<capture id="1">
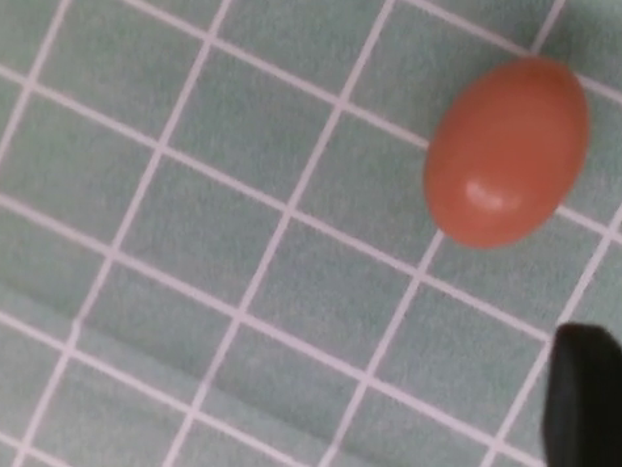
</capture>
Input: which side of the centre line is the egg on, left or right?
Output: right
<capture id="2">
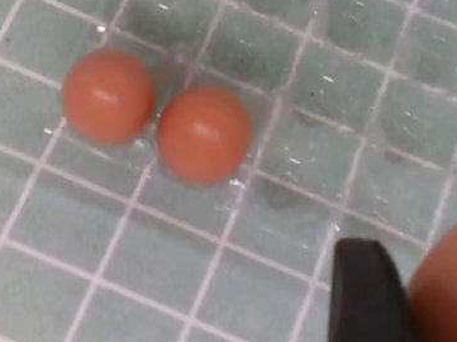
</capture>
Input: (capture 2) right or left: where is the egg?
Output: left
